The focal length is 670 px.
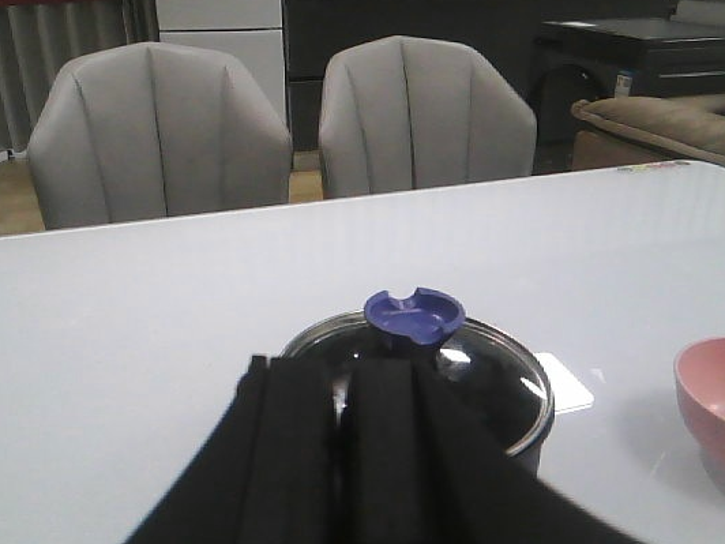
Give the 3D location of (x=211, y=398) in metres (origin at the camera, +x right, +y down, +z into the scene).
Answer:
(-0.123, 0.103, 0.547)

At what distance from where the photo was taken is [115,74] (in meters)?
1.256

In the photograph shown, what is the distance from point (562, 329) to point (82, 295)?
0.490 metres

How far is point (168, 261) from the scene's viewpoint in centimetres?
77.9

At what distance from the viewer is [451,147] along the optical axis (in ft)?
4.729

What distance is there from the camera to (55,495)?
453 millimetres

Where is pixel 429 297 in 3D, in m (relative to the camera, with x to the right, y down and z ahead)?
(0.042, 0.016, 0.417)

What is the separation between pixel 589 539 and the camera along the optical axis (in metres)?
0.072

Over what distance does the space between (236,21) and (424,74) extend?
1768 mm

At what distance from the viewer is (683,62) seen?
1.934 metres

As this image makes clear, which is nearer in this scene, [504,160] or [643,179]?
[643,179]

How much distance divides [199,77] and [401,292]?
2.623ft

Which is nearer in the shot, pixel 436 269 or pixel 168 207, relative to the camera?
pixel 436 269

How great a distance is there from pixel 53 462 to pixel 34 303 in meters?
0.259

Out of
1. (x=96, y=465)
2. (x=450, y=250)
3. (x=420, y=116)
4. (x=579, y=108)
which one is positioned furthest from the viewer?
(x=579, y=108)

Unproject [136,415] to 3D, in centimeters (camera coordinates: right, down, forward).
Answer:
(-17.7, 11.2, 52.9)

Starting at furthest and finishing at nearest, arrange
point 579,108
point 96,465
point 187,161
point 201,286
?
1. point 579,108
2. point 187,161
3. point 201,286
4. point 96,465

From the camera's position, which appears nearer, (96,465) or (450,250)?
(96,465)

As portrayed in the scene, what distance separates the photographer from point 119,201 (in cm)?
129.4

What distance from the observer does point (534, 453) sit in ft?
1.261

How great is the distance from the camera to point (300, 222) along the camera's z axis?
0.887 metres

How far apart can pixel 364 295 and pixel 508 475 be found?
2.051 feet

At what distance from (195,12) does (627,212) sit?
2.448m
